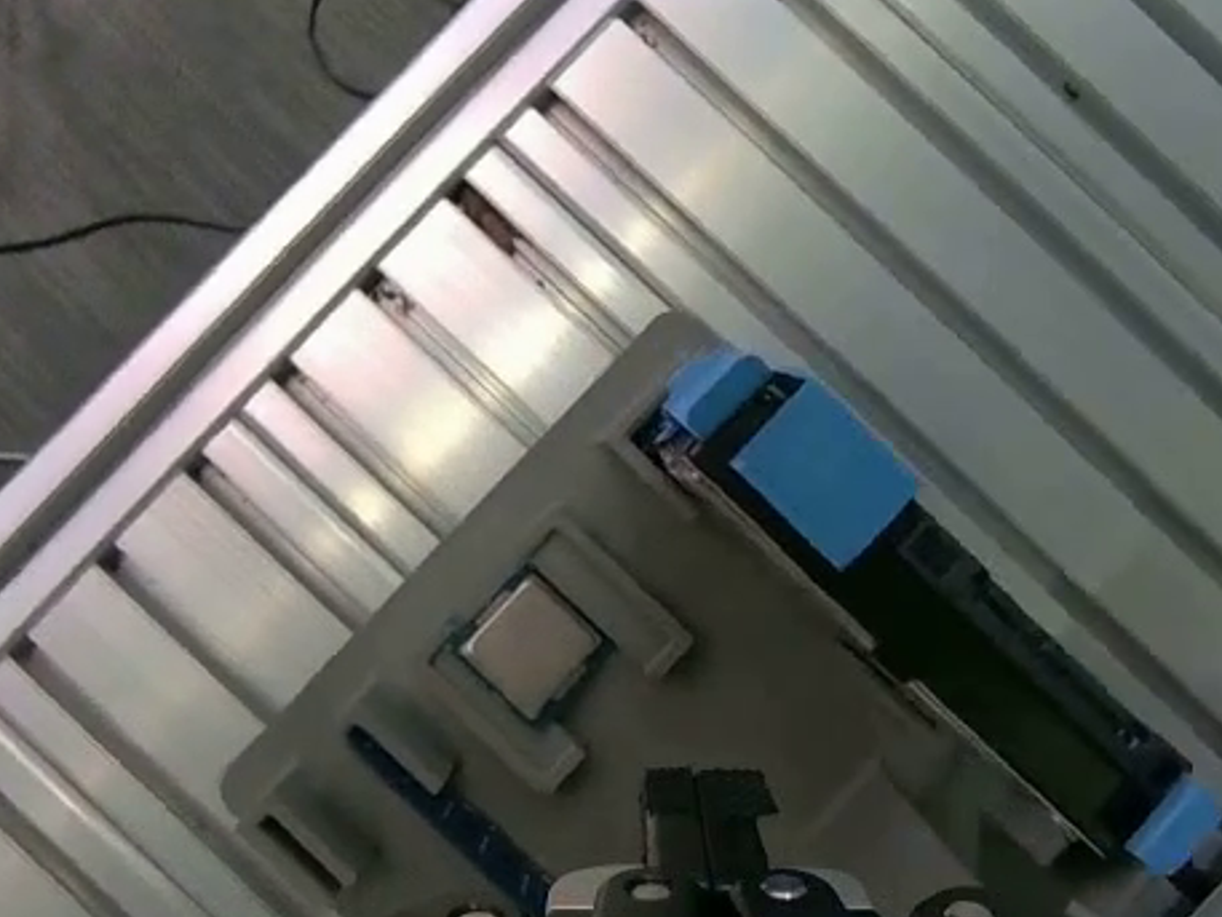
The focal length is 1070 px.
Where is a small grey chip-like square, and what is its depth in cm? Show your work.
Pixel: (533, 645)
Edges: (491, 607), (570, 686)
Size in the image = sqrt((570 - 491)**2 + (686 - 607)**2) = 112 px
True size ~ 3.3 cm
Depth = focal length * true size / size in the image = 1070 * 3.3 / 112 = 31.5 cm
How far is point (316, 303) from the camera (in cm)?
33.7
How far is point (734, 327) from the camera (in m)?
0.34
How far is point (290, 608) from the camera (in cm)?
33.4
